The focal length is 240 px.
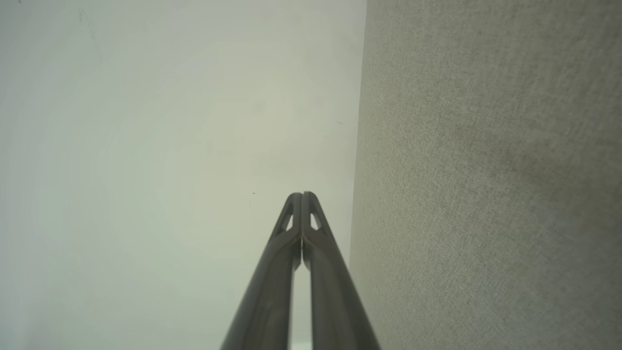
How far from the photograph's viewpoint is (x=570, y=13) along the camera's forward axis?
0.10 m

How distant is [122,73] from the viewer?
1.274 feet
